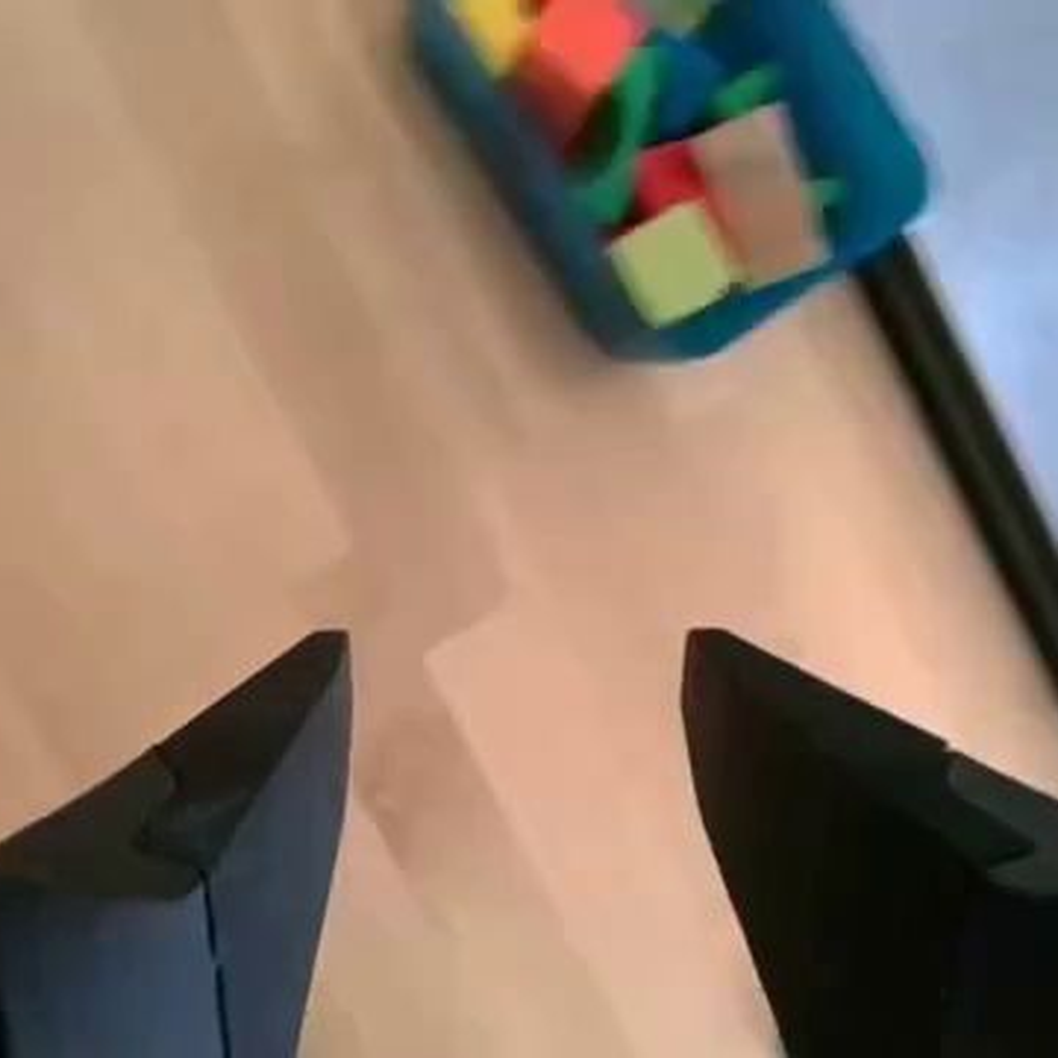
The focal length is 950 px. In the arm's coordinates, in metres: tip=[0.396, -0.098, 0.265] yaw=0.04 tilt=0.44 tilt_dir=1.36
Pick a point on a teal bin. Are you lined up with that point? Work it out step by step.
Teal bin: at (677, 148)
Where the gripper would land: (365, 614)
Gap right in the image ≈ 0.113 m
Gap up in the image ≈ 0.177 m
Image right, in the arm's axes = (cos(yaw), sin(yaw)) = (cos(0.04), sin(0.04)) = (0.999, 0.040)
Image up, in the arm's axes = (-sin(yaw), cos(yaw)) = (-0.040, 0.999)
Move = gap right × image right + gap up × image up = 0.113 × (0.999, 0.040) + 0.177 × (-0.040, 0.999) = (0.106, 0.181) m
Target = tip + move = (0.396, -0.098) + (0.106, 0.181) = (0.502, 0.083) m
Distance to move = √(0.106² + 0.181²) = 0.210 m
Lined up (within 0.02 m)? 0.210 ≥ 0.02, so no
